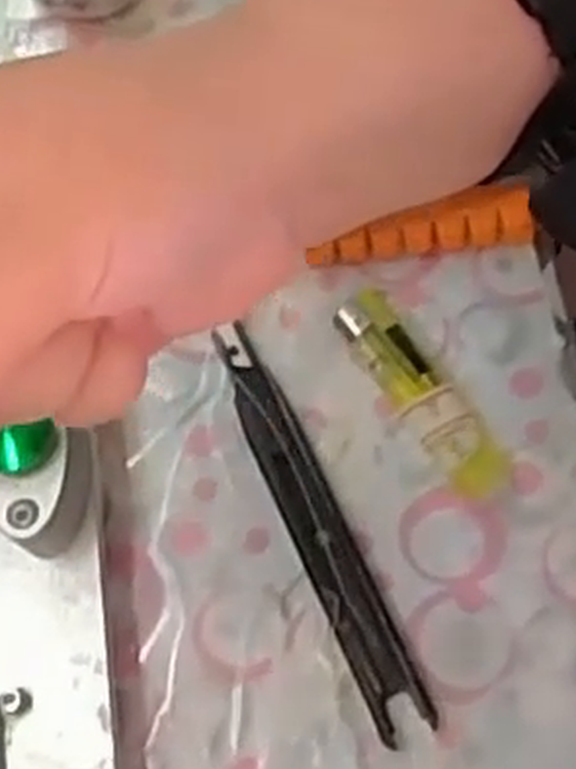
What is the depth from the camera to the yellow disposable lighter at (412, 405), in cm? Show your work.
Edges: (347, 299), (498, 492)
Real size across the view ≈ 8.1 cm
Size in the image = √((498 - 347)² + (492 - 299)²) = 245 px
Focal length ≈ 1190 px
Distance = focal length · real size / size in the image = 1190 · 8.1 / 245 = 39.3 cm
